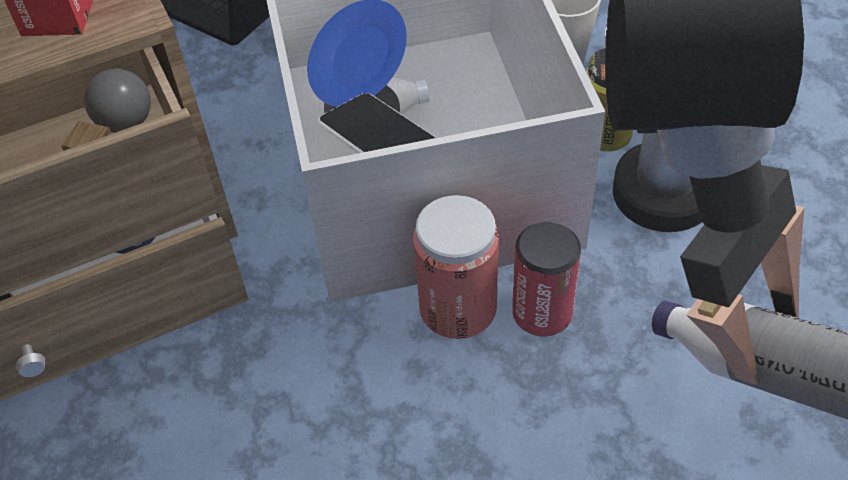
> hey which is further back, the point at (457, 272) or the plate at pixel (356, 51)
the plate at pixel (356, 51)
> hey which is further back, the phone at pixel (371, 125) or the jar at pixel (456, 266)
the phone
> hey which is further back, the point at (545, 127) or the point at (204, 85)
the point at (204, 85)
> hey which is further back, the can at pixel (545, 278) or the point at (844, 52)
the point at (844, 52)
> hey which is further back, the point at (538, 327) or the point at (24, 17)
the point at (538, 327)
